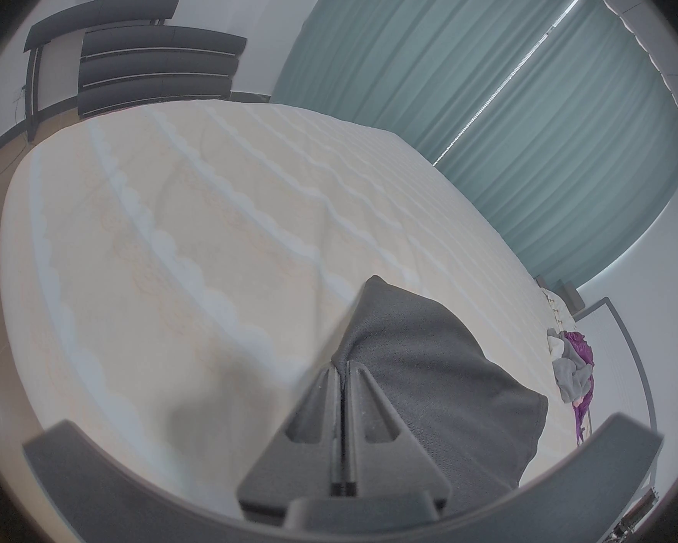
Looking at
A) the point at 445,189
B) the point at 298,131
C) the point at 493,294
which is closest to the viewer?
the point at 298,131

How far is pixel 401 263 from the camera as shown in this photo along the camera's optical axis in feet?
0.727

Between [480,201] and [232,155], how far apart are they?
1.622 m

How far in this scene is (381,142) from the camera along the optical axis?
2.075ft

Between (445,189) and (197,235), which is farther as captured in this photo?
(445,189)

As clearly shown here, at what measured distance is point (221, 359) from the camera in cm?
9.0

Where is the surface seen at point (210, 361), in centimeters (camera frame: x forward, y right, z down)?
(8.6, -6.5, 4.6)

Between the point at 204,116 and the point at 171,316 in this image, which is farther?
the point at 204,116

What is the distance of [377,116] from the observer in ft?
4.133

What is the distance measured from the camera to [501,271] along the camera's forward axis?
19.77 inches

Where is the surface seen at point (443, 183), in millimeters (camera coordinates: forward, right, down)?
(811, 487, -407)

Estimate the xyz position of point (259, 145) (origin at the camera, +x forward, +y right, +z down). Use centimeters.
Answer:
(21.4, -10.1, -15.7)

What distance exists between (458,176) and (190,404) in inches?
65.79

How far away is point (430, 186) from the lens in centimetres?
58.2

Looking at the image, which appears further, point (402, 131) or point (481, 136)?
point (402, 131)

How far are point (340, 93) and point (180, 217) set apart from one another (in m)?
1.823

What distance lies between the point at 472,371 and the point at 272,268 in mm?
207

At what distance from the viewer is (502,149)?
966 millimetres

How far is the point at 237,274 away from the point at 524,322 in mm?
621

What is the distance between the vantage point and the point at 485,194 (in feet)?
3.899

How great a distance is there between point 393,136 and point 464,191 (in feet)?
2.360

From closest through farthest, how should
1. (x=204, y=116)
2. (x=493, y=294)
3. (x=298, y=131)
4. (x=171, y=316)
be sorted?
(x=171, y=316) < (x=204, y=116) < (x=298, y=131) < (x=493, y=294)

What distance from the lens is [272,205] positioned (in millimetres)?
167
